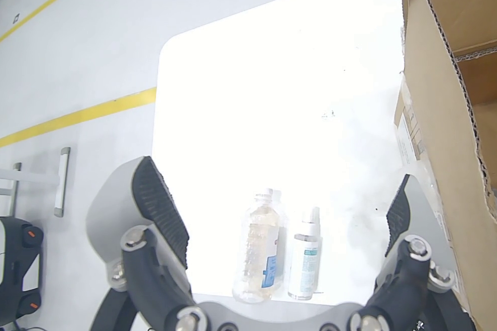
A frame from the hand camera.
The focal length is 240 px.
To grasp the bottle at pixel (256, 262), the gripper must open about 6 cm.
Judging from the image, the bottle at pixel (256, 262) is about 18 cm long.
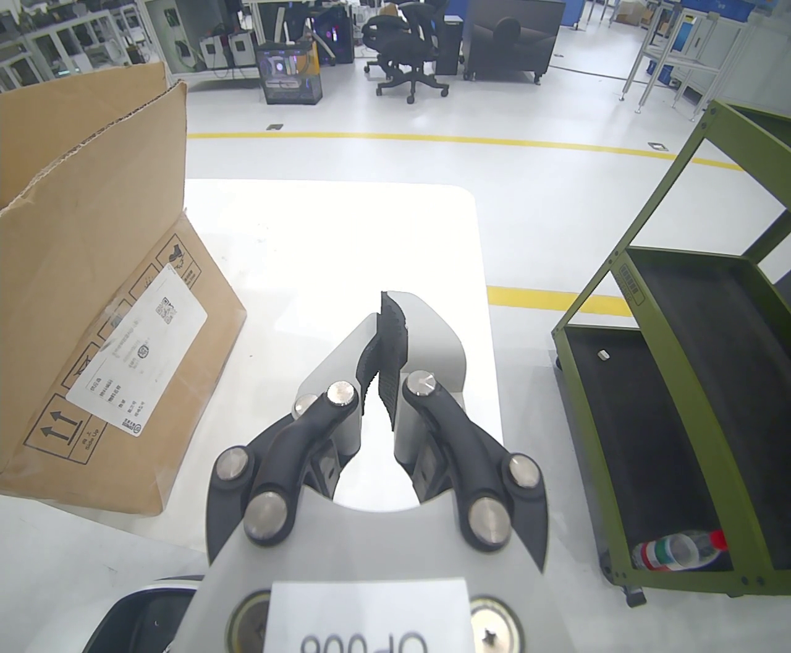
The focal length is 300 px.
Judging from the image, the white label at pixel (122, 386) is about 13 cm long.
